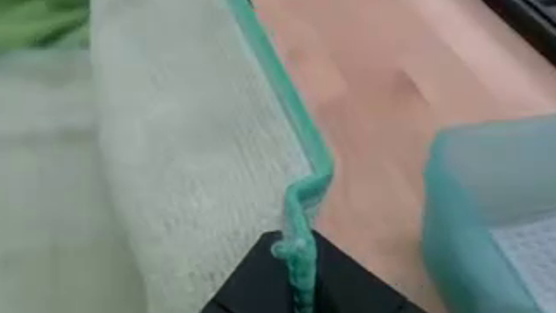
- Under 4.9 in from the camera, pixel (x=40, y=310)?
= No
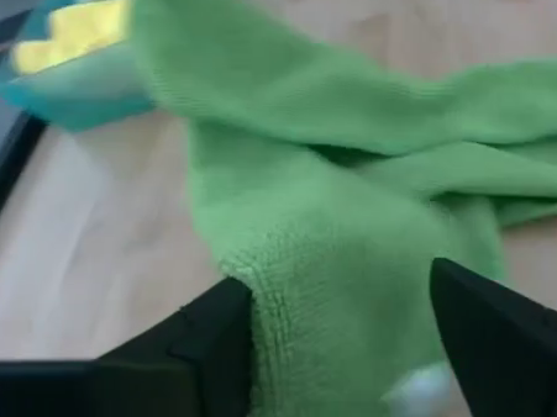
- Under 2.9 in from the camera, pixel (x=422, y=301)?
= No
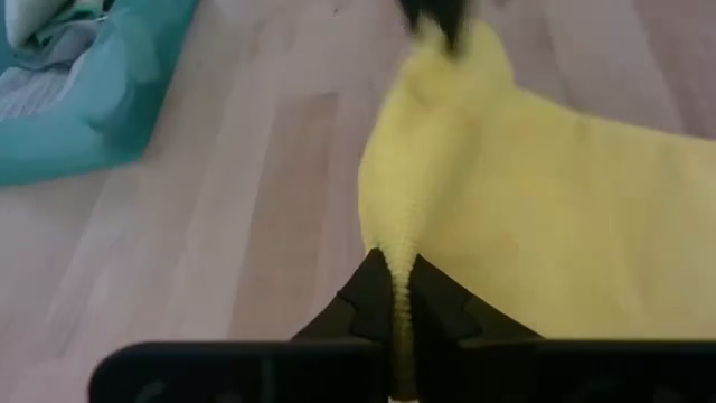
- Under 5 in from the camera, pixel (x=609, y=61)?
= No
